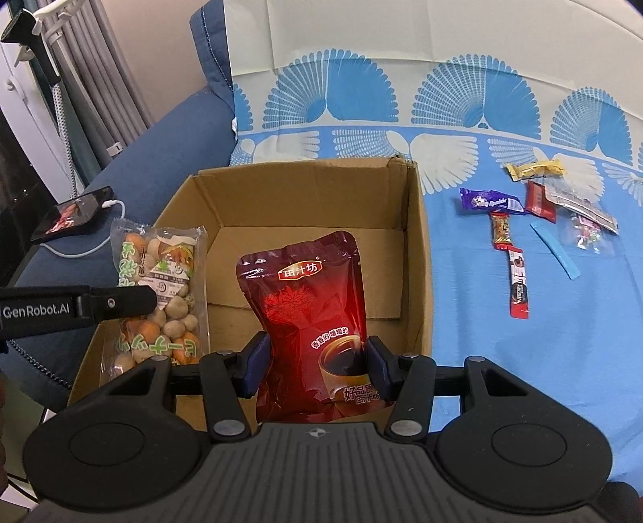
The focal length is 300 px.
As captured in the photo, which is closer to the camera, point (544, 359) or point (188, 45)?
point (544, 359)

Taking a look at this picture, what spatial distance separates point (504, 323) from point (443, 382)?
0.894ft

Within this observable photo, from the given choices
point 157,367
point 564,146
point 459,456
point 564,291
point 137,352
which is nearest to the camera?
point 459,456

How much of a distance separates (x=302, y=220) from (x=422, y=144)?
0.29 m

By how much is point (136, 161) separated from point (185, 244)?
0.31 m

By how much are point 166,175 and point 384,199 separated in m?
0.33

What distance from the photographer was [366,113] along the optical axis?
0.51 meters

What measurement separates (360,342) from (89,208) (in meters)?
0.38

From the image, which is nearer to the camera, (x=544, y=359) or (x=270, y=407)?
(x=270, y=407)

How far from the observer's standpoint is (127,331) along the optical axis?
16.5 centimetres

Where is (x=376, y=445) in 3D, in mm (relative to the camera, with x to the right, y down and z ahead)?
(11, 35, 51)

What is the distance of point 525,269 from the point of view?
327 millimetres

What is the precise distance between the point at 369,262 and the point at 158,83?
0.94 meters

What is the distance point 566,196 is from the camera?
0.35 m

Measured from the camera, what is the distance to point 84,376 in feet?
0.66

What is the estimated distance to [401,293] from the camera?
1.028ft

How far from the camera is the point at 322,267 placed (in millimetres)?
167

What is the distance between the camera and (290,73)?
50.5 cm

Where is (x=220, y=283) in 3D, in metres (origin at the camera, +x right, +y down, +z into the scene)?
(-0.124, 0.019, 0.370)

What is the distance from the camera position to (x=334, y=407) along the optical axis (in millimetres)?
128

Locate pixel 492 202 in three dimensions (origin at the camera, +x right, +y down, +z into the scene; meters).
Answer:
(0.250, -0.094, 0.375)

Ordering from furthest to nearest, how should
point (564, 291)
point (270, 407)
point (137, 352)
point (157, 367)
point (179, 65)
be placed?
point (179, 65), point (564, 291), point (137, 352), point (270, 407), point (157, 367)
